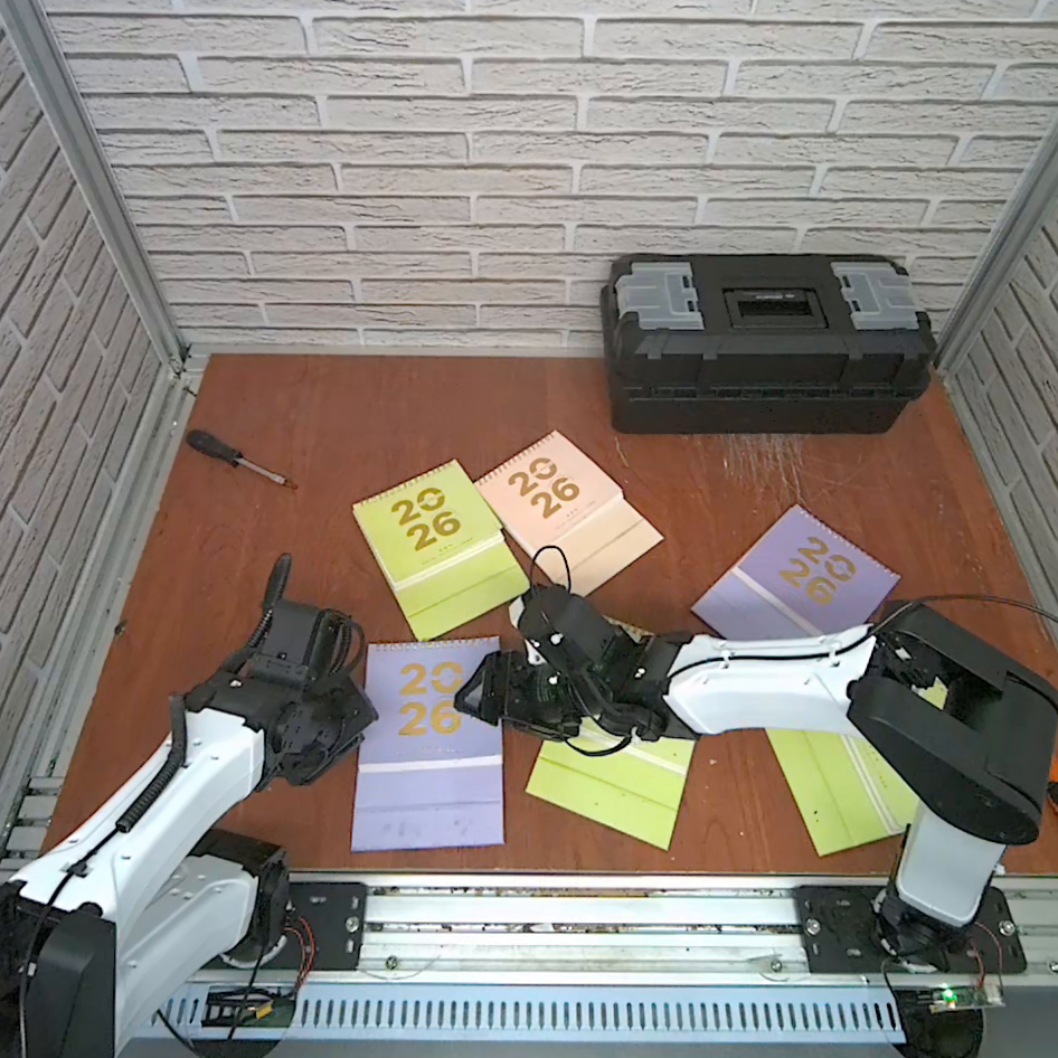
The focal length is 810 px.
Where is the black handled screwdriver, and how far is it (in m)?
(206, 444), 1.109 m
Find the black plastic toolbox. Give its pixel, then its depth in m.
(695, 342), 1.014 m
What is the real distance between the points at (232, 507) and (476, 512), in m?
0.33
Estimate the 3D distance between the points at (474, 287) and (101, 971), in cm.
92.6
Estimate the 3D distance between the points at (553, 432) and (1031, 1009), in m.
0.78
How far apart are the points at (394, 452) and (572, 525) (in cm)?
27.0
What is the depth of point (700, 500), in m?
1.07
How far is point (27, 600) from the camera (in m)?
0.91
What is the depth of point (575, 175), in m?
1.06
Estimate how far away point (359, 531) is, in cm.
102.8
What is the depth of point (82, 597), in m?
1.03
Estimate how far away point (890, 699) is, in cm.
48.2
